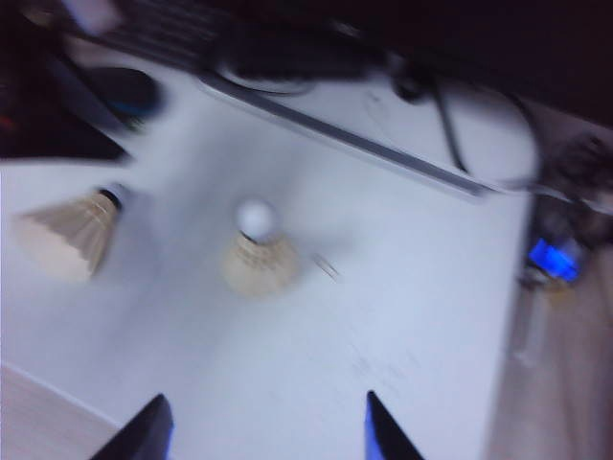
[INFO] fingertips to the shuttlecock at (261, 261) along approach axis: 0.195 meters
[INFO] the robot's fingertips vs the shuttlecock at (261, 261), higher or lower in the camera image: lower
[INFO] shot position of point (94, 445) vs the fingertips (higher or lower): lower
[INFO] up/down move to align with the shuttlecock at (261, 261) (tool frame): 0.104 meters down
